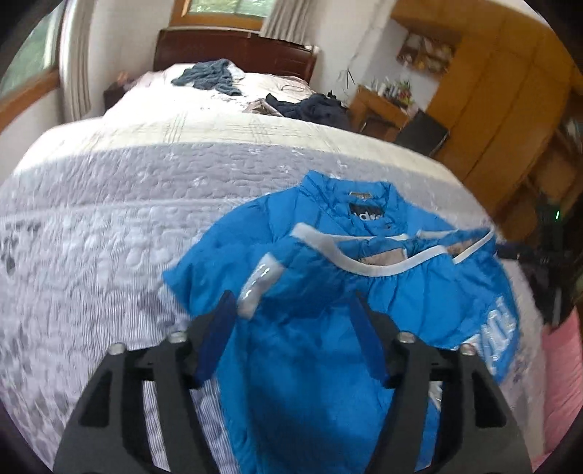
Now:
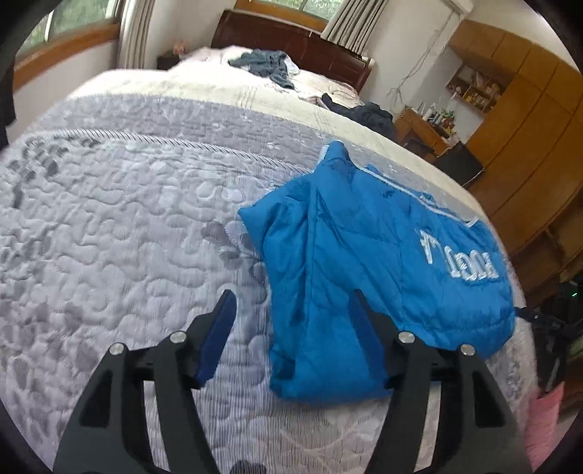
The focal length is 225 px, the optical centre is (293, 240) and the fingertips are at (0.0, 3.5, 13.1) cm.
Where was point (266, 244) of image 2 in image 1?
[193, 308]
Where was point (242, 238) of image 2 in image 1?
[174, 303]
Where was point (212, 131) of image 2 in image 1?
[137, 183]
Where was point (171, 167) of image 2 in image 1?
[102, 239]
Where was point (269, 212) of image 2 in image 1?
[184, 277]
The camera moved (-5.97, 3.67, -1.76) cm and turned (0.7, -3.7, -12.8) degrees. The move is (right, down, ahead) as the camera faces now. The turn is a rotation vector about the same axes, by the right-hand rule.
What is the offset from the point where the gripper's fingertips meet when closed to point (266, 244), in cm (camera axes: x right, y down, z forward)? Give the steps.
In image 1: (193, 308)
Lens distortion: too large to triangulate
Depth ≈ 17.3 cm
Right of the camera = (x - centre x) · depth / focal length = (266 - 293) · 17.3 / 225 = -2.1 cm
Down from the camera = (y - centre y) · depth / focal length = (244 - 240) · 17.3 / 225 = 0.3 cm
From the fingertips = (right, down, depth) - fingertips = (-2.1, 0.3, 17.3) - (0.0, 3.5, 13.1) = (-2.1, -3.2, 4.2) cm
Between the fingers? no
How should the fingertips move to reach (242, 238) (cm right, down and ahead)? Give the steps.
In image 1: (174, 303)
Lens distortion: too large to triangulate
Depth ≈ 20.3 cm
Right of the camera = (x - centre x) · depth / focal length = (242 - 293) · 20.3 / 225 = -4.6 cm
Down from the camera = (y - centre y) · depth / focal length = (238 - 240) · 20.3 / 225 = -0.2 cm
From the fingertips = (right, down, depth) - fingertips = (-4.6, -0.2, 20.3) - (0.0, 3.5, 13.1) = (-4.6, -3.7, 7.2) cm
Between the fingers? no
